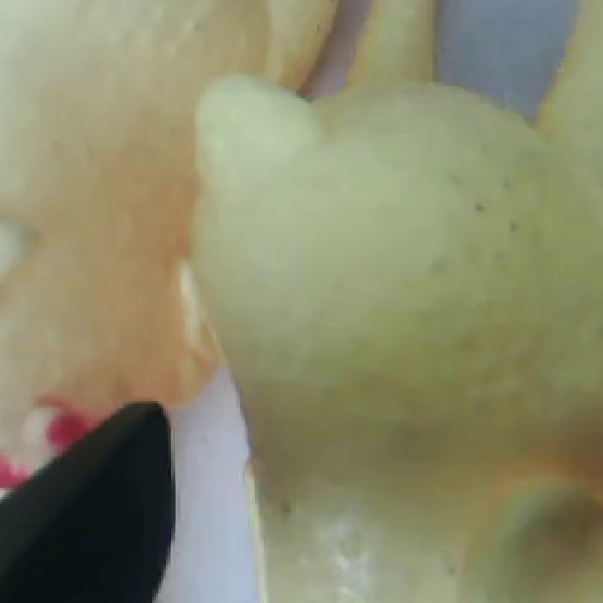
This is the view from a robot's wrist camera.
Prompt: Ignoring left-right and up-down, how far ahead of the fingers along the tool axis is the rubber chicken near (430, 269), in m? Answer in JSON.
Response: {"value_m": 0.007}

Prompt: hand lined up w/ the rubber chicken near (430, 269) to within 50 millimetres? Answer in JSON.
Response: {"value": true}

